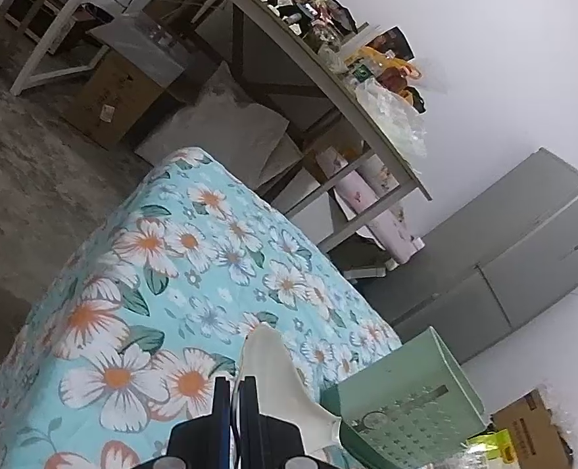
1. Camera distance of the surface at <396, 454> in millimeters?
397
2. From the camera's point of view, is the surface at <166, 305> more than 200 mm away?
yes
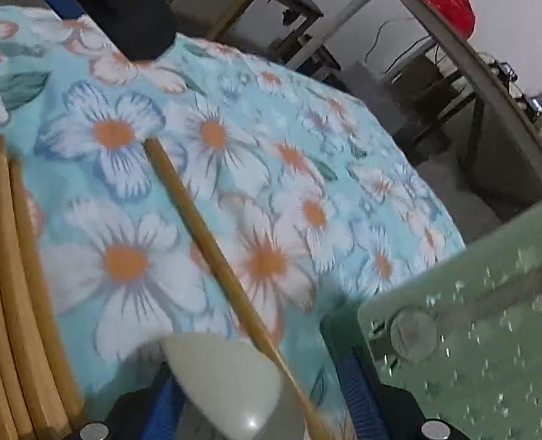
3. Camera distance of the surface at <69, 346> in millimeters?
107
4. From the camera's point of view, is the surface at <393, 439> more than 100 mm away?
no
